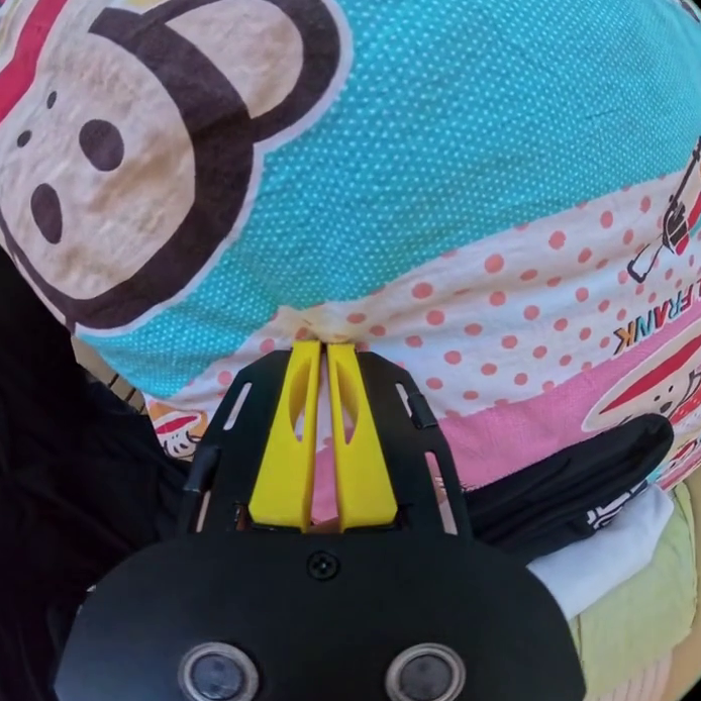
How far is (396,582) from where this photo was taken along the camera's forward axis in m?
0.042

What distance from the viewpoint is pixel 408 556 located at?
4.7cm

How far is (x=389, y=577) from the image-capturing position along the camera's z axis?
0.043 meters

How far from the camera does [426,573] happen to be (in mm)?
44

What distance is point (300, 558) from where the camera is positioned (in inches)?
1.78
